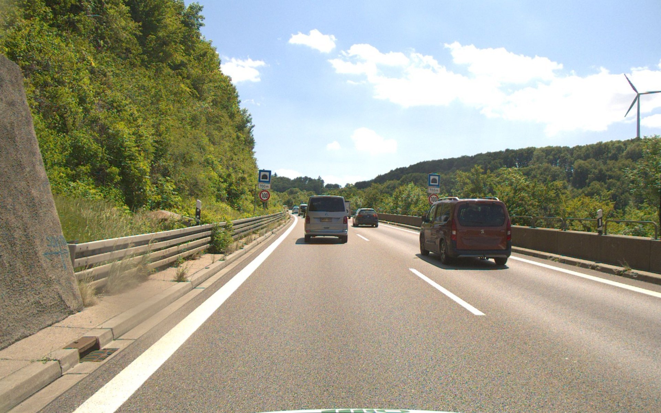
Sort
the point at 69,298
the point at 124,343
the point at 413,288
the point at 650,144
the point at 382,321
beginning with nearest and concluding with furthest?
the point at 124,343, the point at 69,298, the point at 382,321, the point at 413,288, the point at 650,144

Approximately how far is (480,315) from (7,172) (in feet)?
20.4

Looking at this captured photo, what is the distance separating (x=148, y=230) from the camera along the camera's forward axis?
11.6 meters

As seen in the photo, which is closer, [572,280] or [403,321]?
[403,321]

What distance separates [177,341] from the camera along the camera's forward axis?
20.3 ft

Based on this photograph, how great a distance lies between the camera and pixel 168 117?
2684 cm

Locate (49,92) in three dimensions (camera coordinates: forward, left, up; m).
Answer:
(15.03, 7.75, 2.85)

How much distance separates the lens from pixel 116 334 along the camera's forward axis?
620cm

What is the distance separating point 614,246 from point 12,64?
46.3 feet

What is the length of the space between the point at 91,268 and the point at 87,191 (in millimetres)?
7344

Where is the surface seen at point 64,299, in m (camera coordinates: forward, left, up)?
(6.64, 3.25, -1.10)

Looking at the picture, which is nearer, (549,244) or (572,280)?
(572,280)

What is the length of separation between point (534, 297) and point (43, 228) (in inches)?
304

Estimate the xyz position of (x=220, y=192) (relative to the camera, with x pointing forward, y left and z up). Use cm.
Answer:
(3471, 722, 66)

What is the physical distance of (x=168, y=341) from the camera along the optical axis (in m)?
6.20

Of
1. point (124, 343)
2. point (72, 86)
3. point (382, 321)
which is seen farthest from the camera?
point (72, 86)

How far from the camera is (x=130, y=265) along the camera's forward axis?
9030 millimetres

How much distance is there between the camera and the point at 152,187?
2178 cm

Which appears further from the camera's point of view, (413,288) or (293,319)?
(413,288)

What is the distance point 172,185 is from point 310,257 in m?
7.70

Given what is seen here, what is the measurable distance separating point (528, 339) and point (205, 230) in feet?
35.1

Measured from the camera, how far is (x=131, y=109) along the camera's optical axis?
20426 mm

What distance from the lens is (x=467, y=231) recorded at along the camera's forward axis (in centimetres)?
1440
